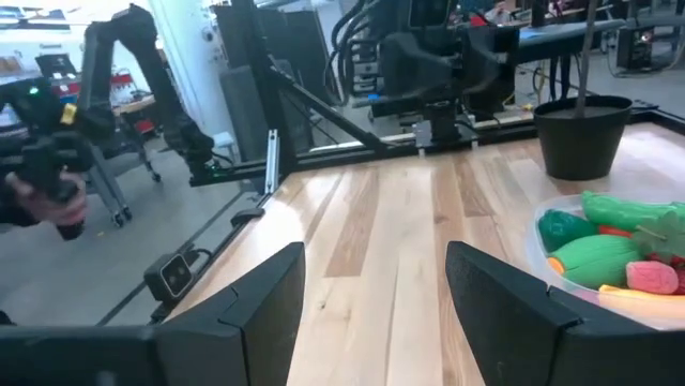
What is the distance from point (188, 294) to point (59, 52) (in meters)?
4.979

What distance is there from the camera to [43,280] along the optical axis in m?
2.511

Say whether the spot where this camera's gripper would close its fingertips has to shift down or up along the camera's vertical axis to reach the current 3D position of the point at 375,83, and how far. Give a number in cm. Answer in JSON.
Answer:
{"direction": "up", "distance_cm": 13.3}

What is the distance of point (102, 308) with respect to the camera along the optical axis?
2029 mm

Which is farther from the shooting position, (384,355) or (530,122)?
(530,122)

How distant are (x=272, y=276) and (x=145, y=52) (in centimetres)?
84.3

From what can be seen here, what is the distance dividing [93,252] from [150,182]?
174.6 centimetres

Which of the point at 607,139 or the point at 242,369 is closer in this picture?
the point at 242,369

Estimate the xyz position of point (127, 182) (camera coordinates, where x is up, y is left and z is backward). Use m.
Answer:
(0.169, 2.853, -4.571)

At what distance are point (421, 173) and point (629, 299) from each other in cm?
42.8

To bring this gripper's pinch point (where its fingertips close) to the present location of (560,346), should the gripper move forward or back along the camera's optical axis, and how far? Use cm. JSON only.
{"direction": "back", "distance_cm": 5.1}

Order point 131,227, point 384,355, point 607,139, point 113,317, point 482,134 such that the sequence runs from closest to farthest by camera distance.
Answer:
point 384,355
point 607,139
point 482,134
point 113,317
point 131,227

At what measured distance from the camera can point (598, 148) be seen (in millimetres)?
468

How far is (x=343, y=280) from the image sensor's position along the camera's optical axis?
411mm

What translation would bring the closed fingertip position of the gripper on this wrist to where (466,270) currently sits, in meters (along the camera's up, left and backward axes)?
(-0.001, -0.021, 0.018)

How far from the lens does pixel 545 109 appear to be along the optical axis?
0.544 metres

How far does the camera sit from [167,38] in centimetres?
347.7

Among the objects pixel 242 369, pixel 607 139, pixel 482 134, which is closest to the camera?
pixel 242 369

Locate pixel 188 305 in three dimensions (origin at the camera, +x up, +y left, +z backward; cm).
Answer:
(-13.6, 19.3, -43.1)

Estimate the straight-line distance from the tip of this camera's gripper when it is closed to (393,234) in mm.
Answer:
377

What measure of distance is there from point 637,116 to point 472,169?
0.344 metres

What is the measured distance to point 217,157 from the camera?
90.2cm

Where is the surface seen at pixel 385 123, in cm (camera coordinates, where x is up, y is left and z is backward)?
(23.0, -13.6, -111.8)

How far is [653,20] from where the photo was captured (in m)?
3.989

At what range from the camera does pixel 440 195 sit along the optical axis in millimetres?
554

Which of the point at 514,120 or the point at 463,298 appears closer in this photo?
the point at 463,298

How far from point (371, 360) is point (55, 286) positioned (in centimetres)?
295.1
